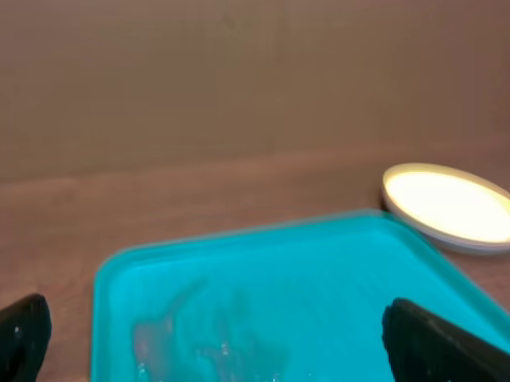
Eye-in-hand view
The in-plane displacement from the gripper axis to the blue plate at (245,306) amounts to 3 cm to the right and 20 cm down.
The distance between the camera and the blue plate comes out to 37 cm.
